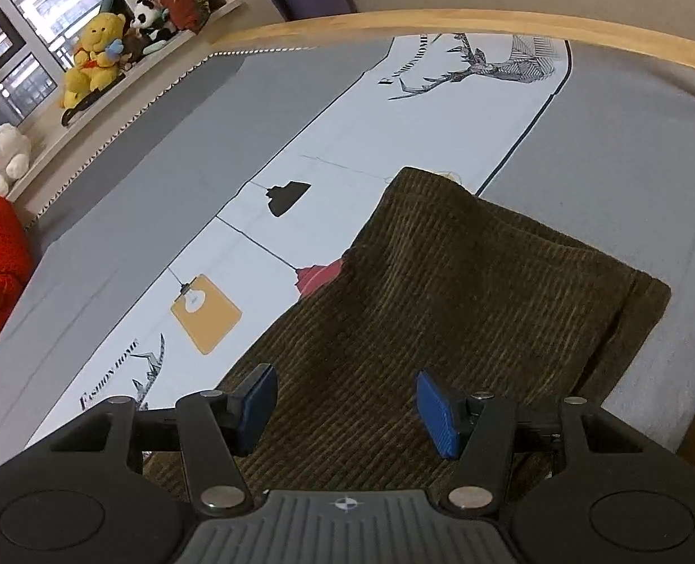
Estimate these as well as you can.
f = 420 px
is the bed at (139, 215) nearer to camera compared to pixel (209, 218)
Answer:
no
How far does the camera sit from pixel (71, 150)? No need to be exact.
Answer:
1118 mm
